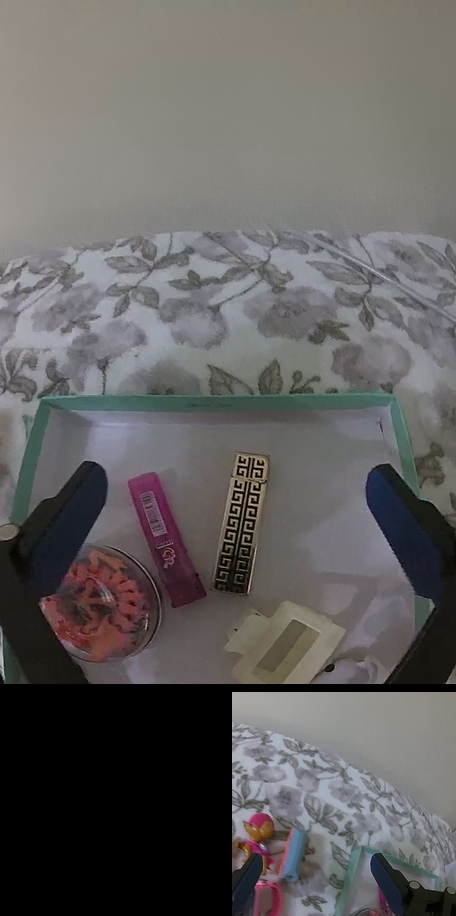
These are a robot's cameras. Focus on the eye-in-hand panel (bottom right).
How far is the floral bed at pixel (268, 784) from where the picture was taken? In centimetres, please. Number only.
22.1

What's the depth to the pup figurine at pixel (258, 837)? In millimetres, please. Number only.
158

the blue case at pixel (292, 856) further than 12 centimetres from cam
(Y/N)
Y

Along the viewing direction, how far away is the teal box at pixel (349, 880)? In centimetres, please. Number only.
18.3

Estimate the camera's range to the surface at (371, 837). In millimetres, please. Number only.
266

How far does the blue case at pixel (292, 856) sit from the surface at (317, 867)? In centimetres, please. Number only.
5.6

